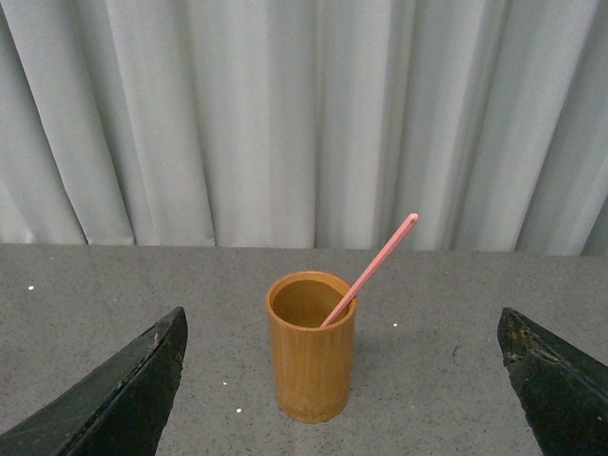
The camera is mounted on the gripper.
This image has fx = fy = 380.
How far does the camera sit from the surface at 449,441 in inches? Return JSON.

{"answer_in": 14.2}

Which has the lower depth value, the pink chopstick located at 371,269 or the surface at 402,334? Return JSON.

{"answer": "pink chopstick located at 371,269"}

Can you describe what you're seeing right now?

An orange-brown cup with a pink stick leaning in it stands on a grey speckled surface in front of pale grey curtains, with my dark gripper fingers at either side.

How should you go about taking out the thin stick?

Grip it gently near its upper end and draw it out along its slant so the cup doesn't tip.

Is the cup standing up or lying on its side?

Standing upright

